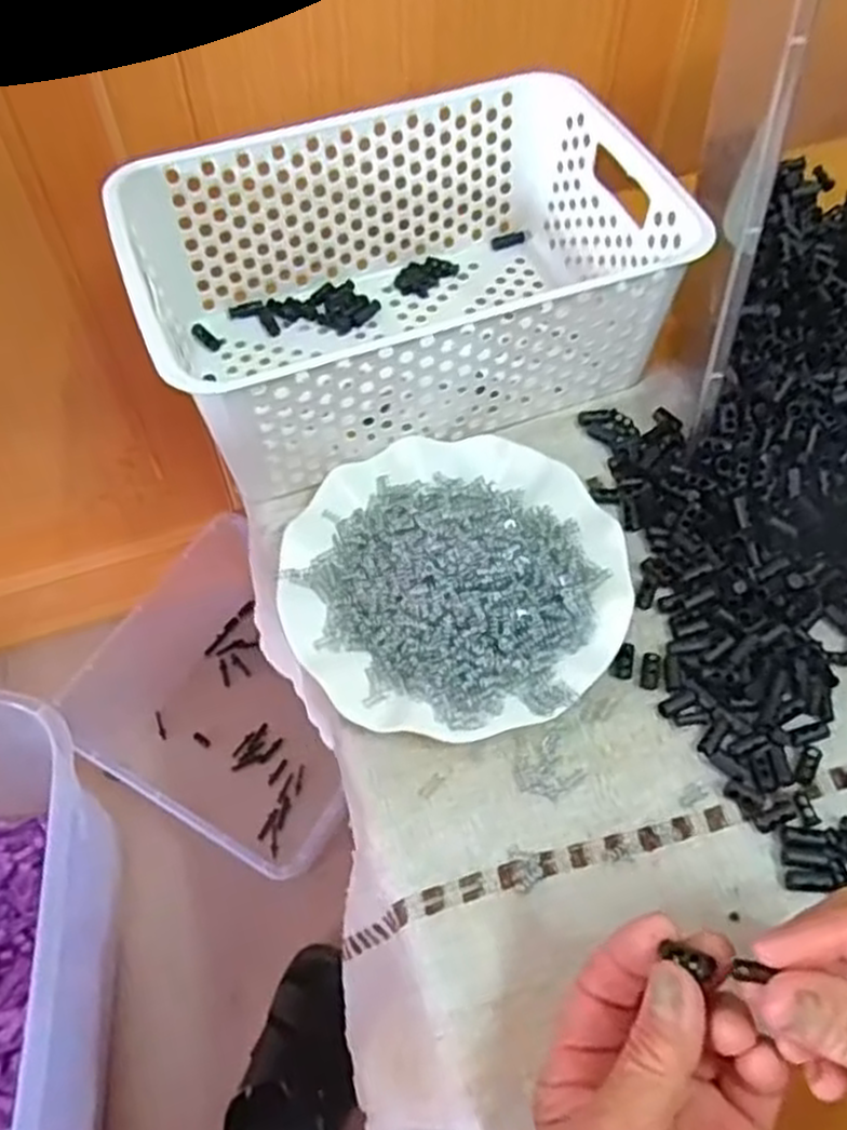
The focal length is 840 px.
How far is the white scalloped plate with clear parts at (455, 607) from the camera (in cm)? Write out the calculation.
Endpoints: (277, 594), (635, 594)
Actual size ≈ 19.0 cm
Size in pixels = 635 - 277 = 358 px
Distance from the camera = focal length × actual size / size in pixels = 840 × 19.0 / 358 = 44.6 cm
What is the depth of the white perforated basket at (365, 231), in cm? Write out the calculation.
Endpoints: (153, 366), (693, 196)
Actual size ≈ 35.5 cm
Size in pixels = √((693 - 153)² + (366 - 196)²) = 566 px
Distance from the camera = focal length × actual size / size in pixels = 840 × 35.5 / 566 = 52.7 cm
